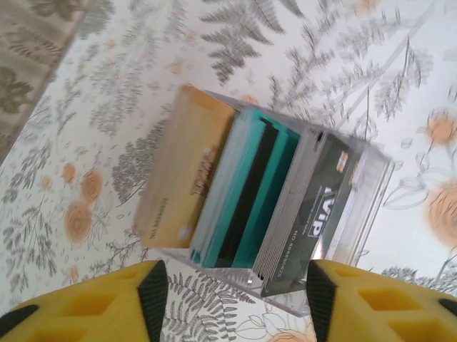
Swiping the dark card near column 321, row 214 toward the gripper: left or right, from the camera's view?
left
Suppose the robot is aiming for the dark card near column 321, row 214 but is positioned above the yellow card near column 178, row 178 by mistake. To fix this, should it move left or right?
right
